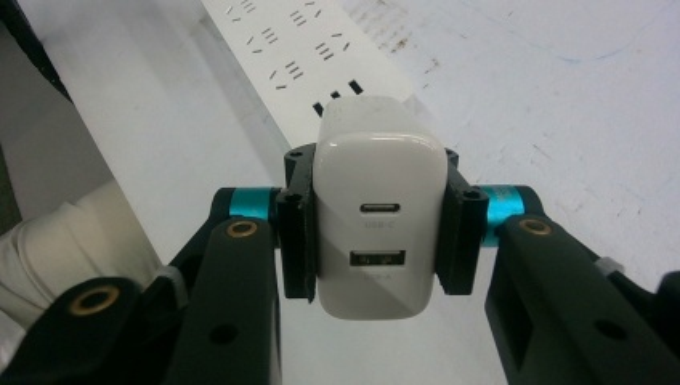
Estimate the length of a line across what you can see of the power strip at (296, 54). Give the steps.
Actual span ≈ 8.3 cm
Edges: (252, 82), (351, 21)
Apparent span = √((351 - 252)² + (82 - 21)²) = 116 px
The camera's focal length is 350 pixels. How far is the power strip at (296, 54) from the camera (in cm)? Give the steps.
Depth = focal length × actual span / apparent span = 350 × 8.3 / 116 = 25.0 cm
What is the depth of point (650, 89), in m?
0.220
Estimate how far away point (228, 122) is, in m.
0.279
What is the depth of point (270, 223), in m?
0.082
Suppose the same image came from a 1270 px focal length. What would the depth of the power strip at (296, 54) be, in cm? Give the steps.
Depth = focal length × actual span / apparent span = 1270 × 8.3 / 116 = 90.9 cm
